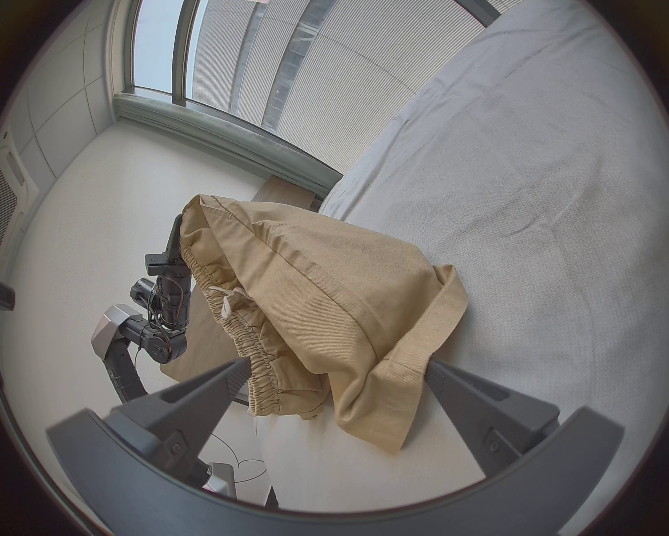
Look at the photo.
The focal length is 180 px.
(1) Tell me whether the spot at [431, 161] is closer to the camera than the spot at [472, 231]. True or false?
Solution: False.
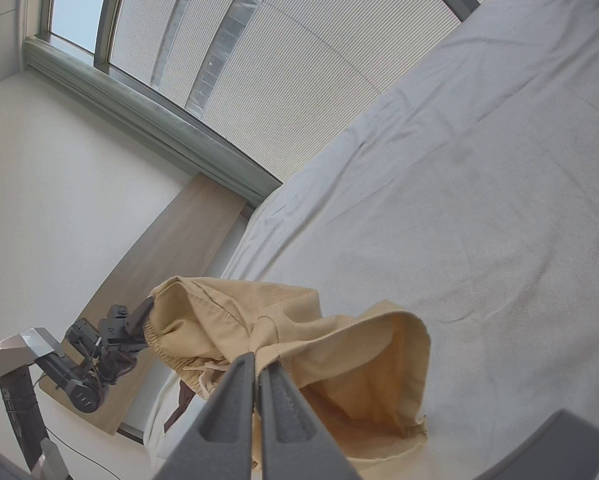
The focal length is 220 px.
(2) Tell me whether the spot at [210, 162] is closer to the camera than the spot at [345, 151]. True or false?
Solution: False.
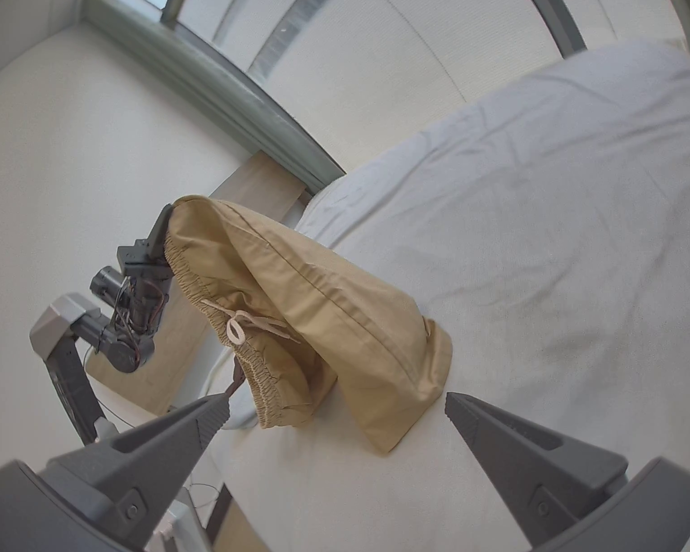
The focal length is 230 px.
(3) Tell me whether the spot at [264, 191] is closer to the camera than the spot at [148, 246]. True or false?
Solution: False.
